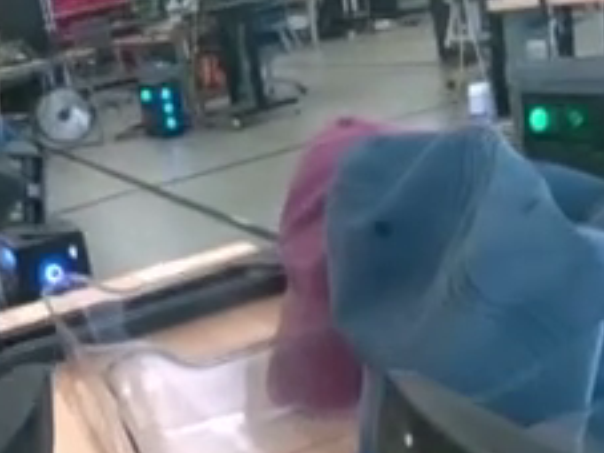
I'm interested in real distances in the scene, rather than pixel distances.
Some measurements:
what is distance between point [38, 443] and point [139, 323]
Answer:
About 69.6cm
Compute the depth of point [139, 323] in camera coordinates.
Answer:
About 77.0cm
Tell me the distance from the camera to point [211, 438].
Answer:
About 56.7cm
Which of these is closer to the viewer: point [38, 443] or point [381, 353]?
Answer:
Point [38, 443]
